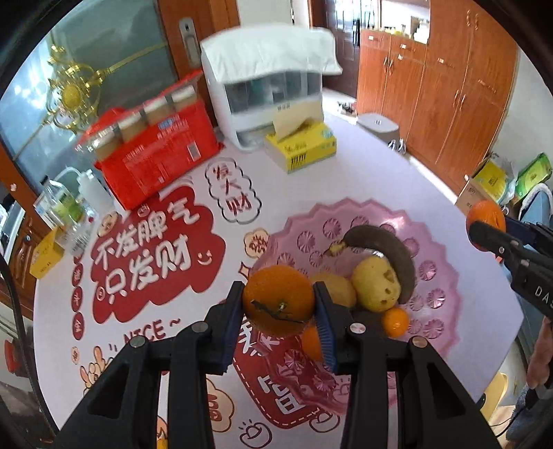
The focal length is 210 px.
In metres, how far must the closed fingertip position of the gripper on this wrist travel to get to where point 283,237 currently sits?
0.146

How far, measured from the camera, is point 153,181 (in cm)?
41.8

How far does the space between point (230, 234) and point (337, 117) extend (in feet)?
1.613

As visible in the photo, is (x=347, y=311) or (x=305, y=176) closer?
(x=347, y=311)

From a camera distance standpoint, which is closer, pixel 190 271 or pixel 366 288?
pixel 366 288

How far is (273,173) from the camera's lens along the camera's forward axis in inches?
17.20

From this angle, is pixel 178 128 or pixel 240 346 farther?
pixel 178 128

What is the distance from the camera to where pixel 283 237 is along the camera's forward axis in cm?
27.3

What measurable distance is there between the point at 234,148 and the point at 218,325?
0.506 m

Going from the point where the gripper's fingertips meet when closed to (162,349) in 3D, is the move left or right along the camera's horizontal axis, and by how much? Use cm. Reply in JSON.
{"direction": "left", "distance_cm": 4.5}

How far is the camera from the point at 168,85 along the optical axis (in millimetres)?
420

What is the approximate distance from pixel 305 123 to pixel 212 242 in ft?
1.006

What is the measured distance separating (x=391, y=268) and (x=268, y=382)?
220mm

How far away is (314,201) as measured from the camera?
0.385m

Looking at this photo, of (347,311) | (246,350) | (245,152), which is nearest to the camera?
(347,311)

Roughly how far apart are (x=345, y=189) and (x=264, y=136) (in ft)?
0.732

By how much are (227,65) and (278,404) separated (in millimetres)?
534

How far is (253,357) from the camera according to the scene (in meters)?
0.248

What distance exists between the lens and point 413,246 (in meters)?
0.261

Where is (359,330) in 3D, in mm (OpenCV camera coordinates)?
(34, 38, 74)

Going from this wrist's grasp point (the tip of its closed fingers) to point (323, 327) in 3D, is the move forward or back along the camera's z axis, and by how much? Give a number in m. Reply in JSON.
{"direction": "back", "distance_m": 0.042}

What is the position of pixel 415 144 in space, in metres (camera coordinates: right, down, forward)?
(1.220, -0.784, 1.432)

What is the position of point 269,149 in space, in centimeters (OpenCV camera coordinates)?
(-1.4, -19.2, 45.3)

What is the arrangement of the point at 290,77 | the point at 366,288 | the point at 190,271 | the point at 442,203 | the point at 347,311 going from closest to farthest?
the point at 347,311 < the point at 366,288 < the point at 190,271 < the point at 442,203 < the point at 290,77

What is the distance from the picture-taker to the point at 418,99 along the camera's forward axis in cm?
114.7

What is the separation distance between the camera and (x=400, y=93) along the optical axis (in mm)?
1272

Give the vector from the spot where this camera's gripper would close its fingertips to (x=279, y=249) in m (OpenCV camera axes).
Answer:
(0.005, -0.016, 0.138)
